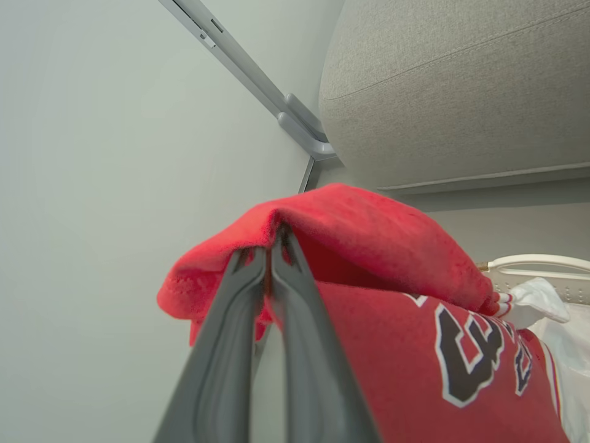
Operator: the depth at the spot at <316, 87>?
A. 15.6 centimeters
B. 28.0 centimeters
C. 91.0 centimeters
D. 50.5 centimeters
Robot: C
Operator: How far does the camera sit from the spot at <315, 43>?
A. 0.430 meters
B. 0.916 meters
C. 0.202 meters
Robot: B
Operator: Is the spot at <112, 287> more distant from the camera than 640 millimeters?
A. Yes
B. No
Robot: B
